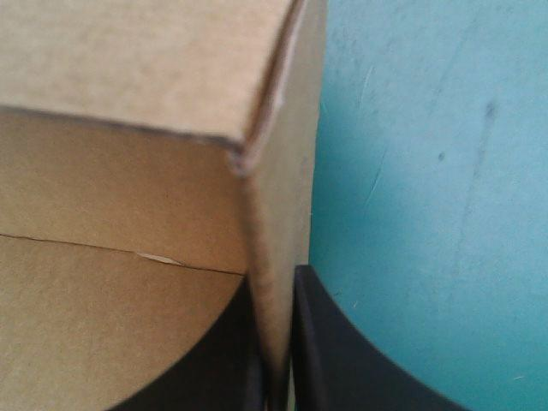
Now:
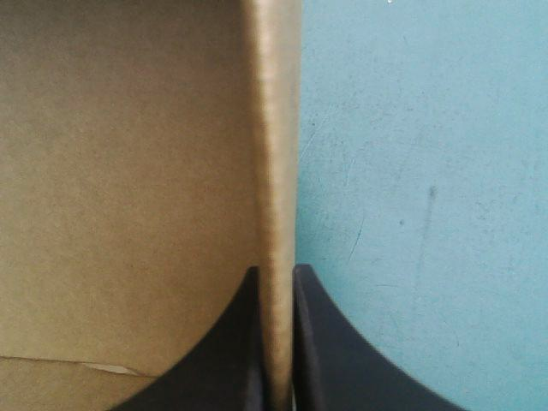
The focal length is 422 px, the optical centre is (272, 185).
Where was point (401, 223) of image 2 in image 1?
[440, 157]
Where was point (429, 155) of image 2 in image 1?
[488, 53]
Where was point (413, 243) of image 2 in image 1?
[457, 185]
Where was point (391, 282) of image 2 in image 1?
[424, 238]
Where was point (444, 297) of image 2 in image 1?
[500, 259]
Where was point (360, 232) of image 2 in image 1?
[381, 172]
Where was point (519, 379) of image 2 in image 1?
out of view
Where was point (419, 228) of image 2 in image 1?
[467, 163]
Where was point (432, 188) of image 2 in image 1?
[491, 105]
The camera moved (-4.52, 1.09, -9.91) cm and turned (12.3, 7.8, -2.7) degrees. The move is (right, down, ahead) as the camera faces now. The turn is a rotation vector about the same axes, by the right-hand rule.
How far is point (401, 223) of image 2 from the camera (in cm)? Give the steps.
In image 1: (440, 157)
Lens distortion: small
Corrected for the turn = (440, 157) rotated by (-12.3, -7.8, 2.7) degrees = (377, 254)
Shift in y = 254 - 223 = 31 px
Pixels from centre = 254 - 185 = 69 px
Depth = (focal length * move down - pixels from centre * move ahead) / shift = (422 * 1.09 - 69 * (-9.91)) / 31 = (459.98 - (-683.79)) / 31 = 1143.77 / 31 = 36.9 cm
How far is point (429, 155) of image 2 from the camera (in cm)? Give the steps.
In image 1: (488, 53)
Lens distortion: small
Corrected for the turn = (488, 53) rotated by (-12.3, -7.8, 2.7) degrees = (416, 160)
Shift in x = 416 - 429 = -13 px
Pixels from centre = 416 - 272 = 144 px
Depth = (focal length * move right - pixels from centre * move ahead) / shift = (422 * (-4.52) - 144 * (-9.91)) / (-13) = (-1907.44 - (-1427.04)) / (-13) = -480.4 / (-13) = 37.0 cm
